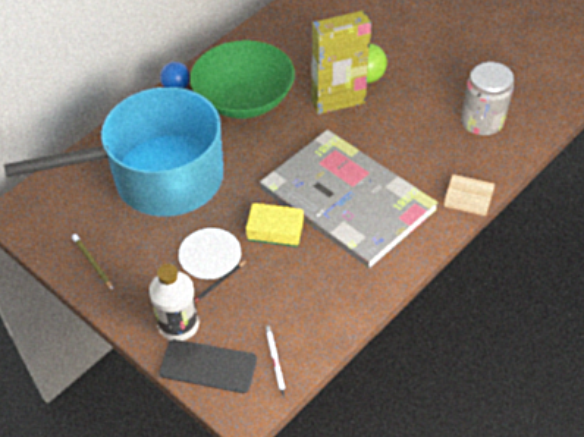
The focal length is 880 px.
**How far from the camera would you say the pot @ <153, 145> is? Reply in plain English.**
Roughly 1.61 m from the viewpoint.

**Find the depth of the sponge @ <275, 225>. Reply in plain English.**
Depth: 1.45 m.

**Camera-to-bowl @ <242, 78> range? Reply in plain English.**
1.71 m.

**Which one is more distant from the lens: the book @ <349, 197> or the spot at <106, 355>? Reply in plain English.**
Looks like the spot at <106, 355>.

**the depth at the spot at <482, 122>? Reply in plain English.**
It's about 1.59 m away.

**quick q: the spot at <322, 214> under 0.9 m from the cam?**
No.

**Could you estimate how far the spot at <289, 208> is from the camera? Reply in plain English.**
Its depth is about 1.47 m.

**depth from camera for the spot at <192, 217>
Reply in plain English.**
Estimated at 1.50 m.

